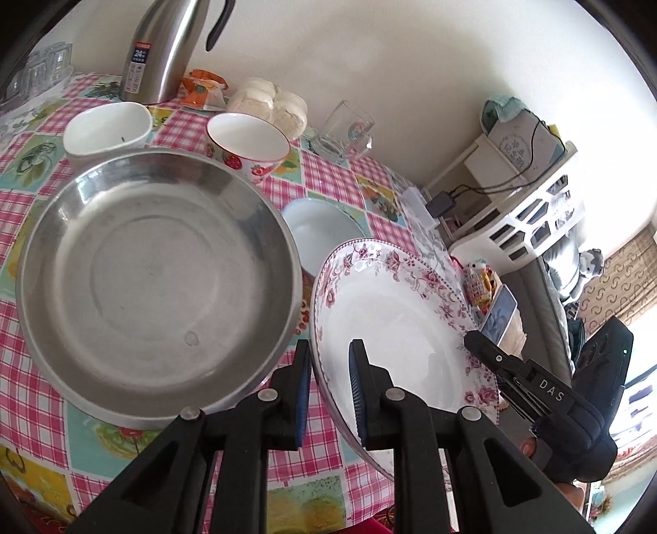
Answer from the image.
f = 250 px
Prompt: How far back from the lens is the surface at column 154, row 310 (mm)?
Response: Maybe 153 millimetres.

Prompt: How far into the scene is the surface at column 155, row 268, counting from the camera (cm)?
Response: I'd estimate 17 centimetres.

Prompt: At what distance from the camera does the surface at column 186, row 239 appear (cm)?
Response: Approximately 20 centimetres.

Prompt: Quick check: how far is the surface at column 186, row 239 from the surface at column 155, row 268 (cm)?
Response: My estimate is 4 centimetres.

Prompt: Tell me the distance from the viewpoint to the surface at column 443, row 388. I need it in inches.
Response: Close to 7 inches.

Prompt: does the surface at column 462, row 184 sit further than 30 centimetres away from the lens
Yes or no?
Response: yes

